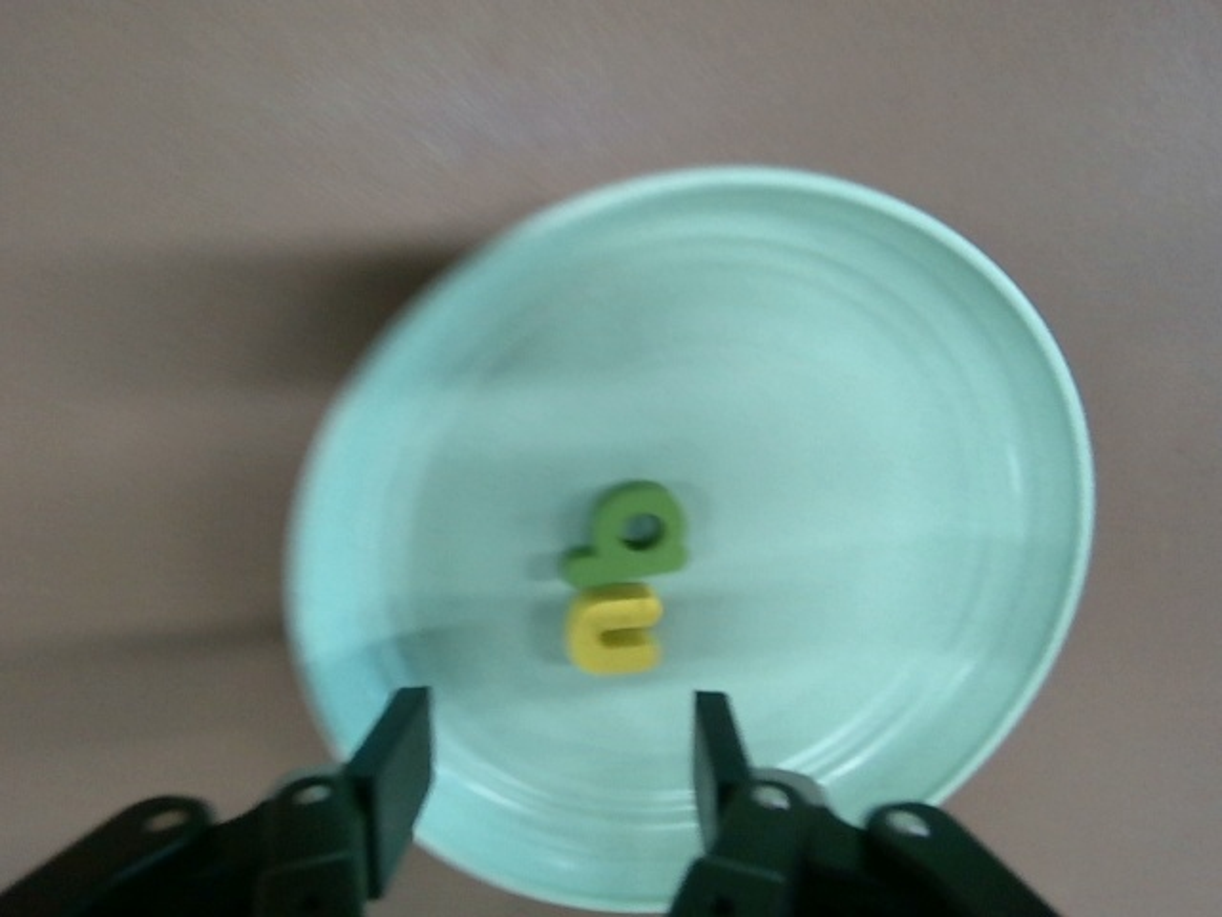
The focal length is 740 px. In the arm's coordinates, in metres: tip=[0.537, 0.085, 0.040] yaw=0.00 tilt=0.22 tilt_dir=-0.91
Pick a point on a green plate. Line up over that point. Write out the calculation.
Green plate: at (774, 344)
Where the gripper would land: (554, 638)
Gap right in the image: about 0.058 m
Gap up in the image: about 0.078 m
Image right, in the arm's axes = (cos(yaw), sin(yaw)) = (cos(0.00), sin(0.00)) = (1.000, 0.000)
Image up, in the arm's axes = (-sin(yaw), cos(yaw)) = (0.000, 1.000)
Move = gap right * image right + gap up * image up = 0.058 * (1.000, 0.000) + 0.078 * (0.000, 1.000) = (0.058, 0.078) m
Goal = tip + move = (0.537, 0.085) + (0.058, 0.078) = (0.595, 0.163) m
Distance to move = sqrt(0.058^2 + 0.078^2) = 0.097 m
Lined up before moving (within 0.02 m)? 0.097 >= 0.02, so no
